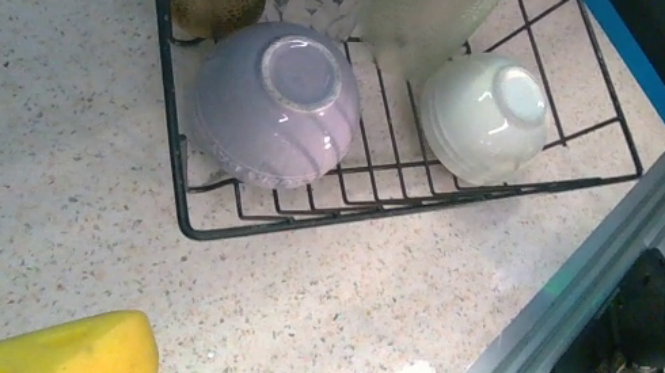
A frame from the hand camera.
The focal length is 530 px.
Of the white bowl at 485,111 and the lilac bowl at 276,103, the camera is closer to the lilac bowl.
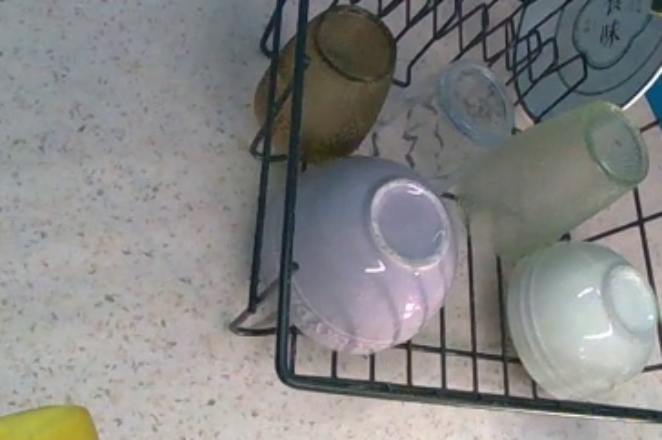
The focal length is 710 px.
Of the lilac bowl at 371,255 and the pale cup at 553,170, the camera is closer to the lilac bowl.
